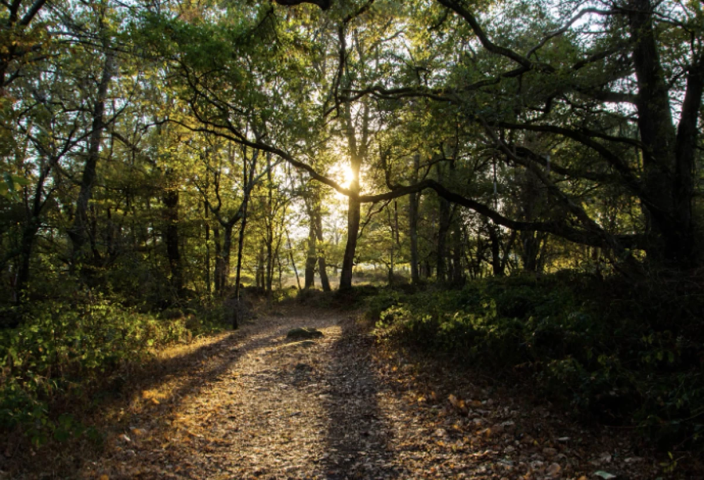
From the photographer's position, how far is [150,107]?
11.8 m

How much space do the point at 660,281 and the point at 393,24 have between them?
10.6 meters

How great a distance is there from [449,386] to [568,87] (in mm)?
6920

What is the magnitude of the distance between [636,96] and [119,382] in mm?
11211

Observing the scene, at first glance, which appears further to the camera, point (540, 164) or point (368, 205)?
point (368, 205)

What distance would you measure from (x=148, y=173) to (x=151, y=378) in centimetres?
927

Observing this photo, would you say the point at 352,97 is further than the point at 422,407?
Yes

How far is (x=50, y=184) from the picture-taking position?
26.1 ft

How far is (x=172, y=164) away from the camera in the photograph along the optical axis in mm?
14797

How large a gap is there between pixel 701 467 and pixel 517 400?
2109mm

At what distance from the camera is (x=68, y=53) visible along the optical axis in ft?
30.7

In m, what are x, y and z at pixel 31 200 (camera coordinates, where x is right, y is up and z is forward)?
(-6.49, 0.80, 8.11)

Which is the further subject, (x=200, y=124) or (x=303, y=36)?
(x=200, y=124)

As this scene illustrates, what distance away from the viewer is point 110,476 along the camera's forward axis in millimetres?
3803

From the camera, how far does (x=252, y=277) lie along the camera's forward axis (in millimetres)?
31453

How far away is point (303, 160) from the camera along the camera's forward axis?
15.2 meters

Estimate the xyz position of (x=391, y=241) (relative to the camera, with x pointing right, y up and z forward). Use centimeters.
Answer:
(240, -7, 2462)

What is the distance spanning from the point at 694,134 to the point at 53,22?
11.0 metres

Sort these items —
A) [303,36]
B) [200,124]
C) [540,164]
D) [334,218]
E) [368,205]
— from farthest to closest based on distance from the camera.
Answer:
[334,218] > [368,205] > [200,124] > [540,164] > [303,36]

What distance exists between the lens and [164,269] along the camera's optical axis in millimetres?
14266

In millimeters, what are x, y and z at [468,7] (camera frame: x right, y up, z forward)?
(2538, 5049, 8734)

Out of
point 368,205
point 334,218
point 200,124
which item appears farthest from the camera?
point 334,218

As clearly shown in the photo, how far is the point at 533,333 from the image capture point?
582 cm
